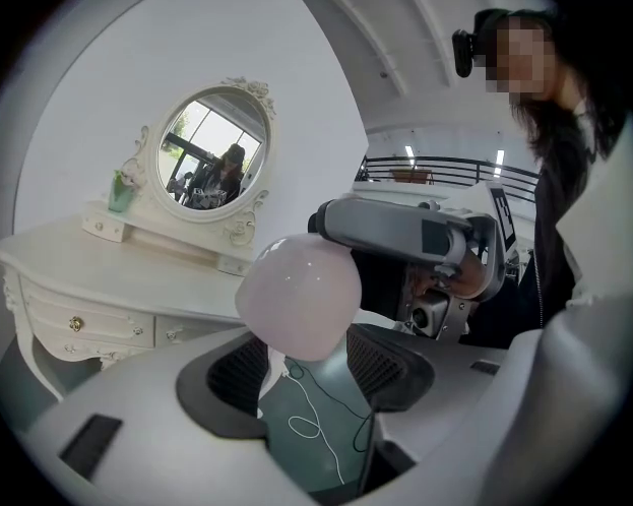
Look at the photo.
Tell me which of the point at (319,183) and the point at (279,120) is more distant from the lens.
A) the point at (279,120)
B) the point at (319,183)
B
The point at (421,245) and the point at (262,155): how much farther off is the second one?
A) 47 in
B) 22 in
B
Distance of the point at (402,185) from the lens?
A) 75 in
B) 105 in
B
